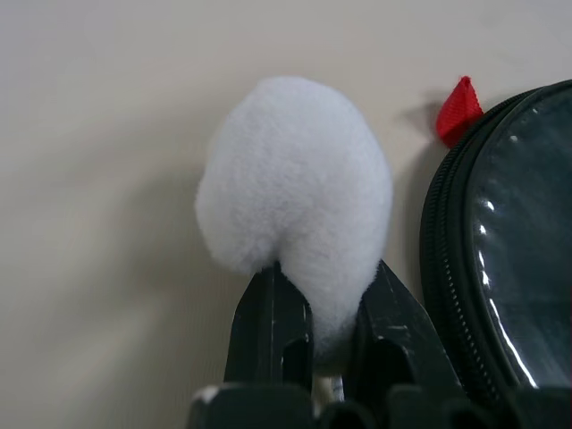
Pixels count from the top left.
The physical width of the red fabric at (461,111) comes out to 22mm.
